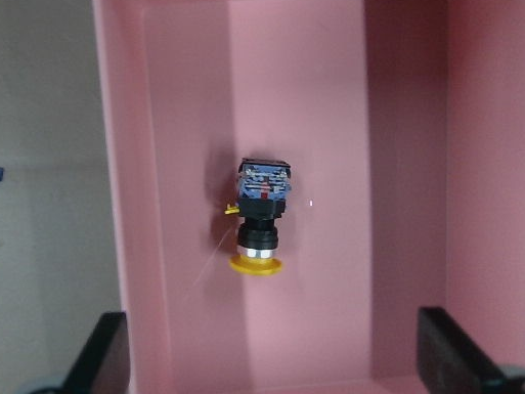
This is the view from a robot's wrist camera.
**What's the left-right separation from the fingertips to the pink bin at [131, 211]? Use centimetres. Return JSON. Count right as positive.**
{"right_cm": -7.1}

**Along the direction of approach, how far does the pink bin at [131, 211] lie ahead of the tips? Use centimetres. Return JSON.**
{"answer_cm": 11.3}

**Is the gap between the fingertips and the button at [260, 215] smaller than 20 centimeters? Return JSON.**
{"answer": true}

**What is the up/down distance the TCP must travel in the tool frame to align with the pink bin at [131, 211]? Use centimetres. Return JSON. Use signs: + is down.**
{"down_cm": -0.9}

